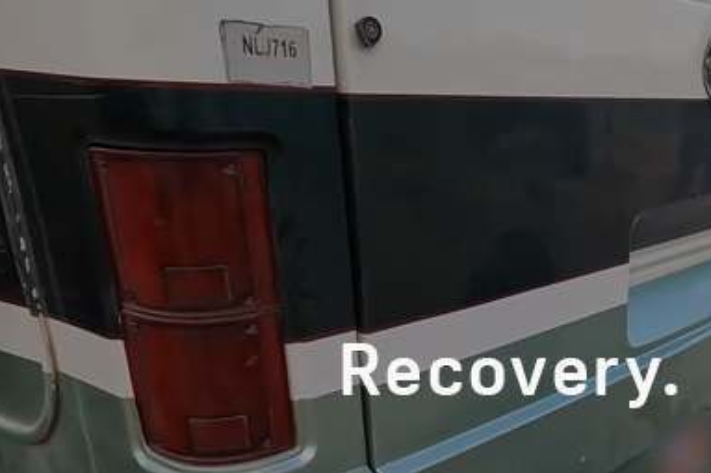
Along the camera's viewing axis, pixel 563,10 is 8 ft out.
distance from pixel 136,71 to pixel 6,308 is roughly 2 ft
The distance between the lens and pixel 6,308 is 7 ft.
